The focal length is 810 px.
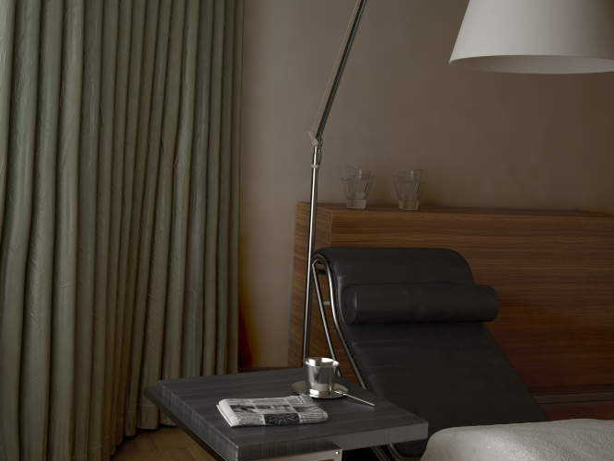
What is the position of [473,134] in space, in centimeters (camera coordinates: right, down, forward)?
(86, -50, 425)

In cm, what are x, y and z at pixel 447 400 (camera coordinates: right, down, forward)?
(44, 54, 267)

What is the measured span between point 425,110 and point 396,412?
2.34m

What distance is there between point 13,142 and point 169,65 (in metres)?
0.92

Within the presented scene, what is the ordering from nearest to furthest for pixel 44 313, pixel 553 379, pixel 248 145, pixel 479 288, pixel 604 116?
pixel 44 313
pixel 479 288
pixel 248 145
pixel 553 379
pixel 604 116

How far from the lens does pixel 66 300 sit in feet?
8.28

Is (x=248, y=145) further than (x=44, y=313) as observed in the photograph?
Yes

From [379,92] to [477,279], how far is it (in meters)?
1.01

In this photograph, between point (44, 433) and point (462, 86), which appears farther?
point (462, 86)

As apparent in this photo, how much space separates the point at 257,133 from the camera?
3.81 metres

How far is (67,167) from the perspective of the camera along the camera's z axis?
2.48 meters

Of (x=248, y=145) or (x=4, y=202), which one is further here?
(x=248, y=145)

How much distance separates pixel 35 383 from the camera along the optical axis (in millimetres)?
2463

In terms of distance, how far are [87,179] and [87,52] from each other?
41 centimetres

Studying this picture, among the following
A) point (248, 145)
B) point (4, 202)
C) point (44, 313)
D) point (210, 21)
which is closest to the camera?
point (4, 202)

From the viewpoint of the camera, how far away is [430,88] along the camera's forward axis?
162 inches

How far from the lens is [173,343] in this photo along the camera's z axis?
3.27m

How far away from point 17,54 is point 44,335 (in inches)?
33.4

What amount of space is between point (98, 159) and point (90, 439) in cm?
94

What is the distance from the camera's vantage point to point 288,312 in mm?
3980

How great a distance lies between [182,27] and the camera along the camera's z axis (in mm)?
3072

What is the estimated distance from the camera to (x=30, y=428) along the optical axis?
2469 mm

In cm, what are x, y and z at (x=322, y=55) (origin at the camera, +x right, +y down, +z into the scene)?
(8, -84, 389)
